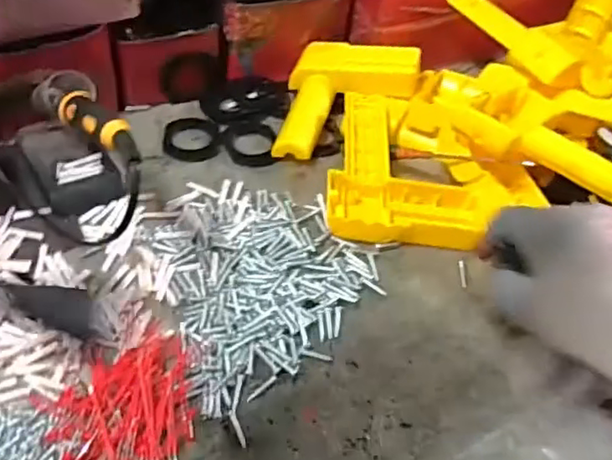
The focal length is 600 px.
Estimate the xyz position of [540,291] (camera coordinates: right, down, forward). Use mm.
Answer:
(116, 31, 320)

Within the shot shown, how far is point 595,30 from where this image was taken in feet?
1.94

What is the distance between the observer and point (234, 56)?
56.7 cm

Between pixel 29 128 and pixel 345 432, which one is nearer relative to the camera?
pixel 345 432

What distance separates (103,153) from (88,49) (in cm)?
9.0

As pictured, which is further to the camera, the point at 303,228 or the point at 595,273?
the point at 303,228

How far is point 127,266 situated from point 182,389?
0.11 m

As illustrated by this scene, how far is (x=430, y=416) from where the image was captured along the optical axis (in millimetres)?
364

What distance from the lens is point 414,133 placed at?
0.54m

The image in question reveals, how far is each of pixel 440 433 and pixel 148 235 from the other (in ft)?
0.77

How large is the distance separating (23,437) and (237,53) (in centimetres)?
38.8

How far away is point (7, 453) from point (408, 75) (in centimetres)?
43.3

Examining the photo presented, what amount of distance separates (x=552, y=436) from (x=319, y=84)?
34.1cm

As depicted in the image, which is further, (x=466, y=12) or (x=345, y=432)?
(x=466, y=12)

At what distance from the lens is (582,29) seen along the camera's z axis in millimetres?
599

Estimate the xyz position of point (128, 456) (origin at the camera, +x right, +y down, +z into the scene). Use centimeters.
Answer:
(-9.6, 12.1, 31.0)

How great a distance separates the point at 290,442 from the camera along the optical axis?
1.116 feet

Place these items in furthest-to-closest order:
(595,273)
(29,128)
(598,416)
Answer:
(29,128), (598,416), (595,273)

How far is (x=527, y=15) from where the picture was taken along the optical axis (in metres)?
0.72

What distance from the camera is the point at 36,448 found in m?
0.31

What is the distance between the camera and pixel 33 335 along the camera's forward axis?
351mm

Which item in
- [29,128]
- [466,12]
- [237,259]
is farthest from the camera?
[466,12]

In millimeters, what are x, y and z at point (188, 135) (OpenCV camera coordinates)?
(-106, -85, 526)
